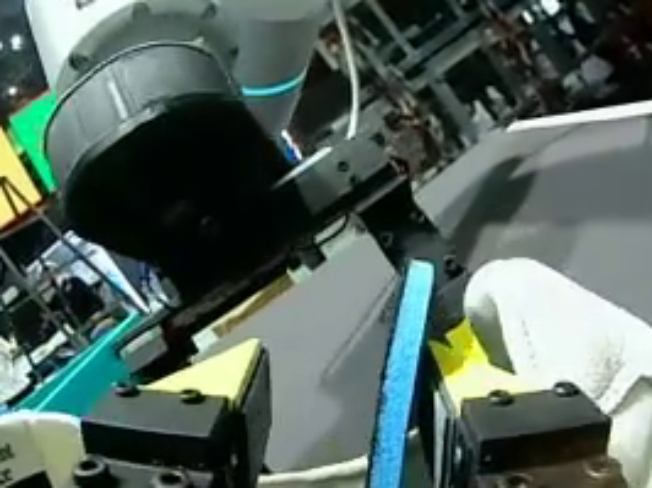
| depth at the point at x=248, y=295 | 21.1 centimetres. |
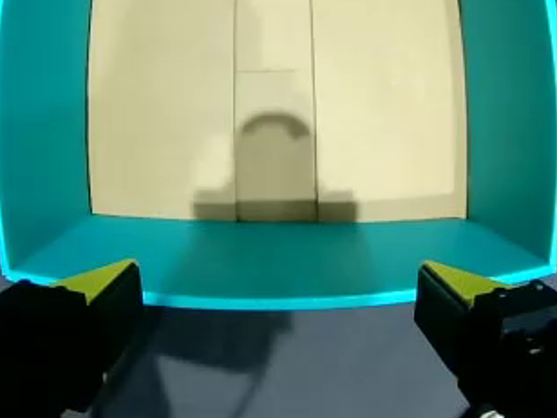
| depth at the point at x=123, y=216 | 33.9 centimetres. |
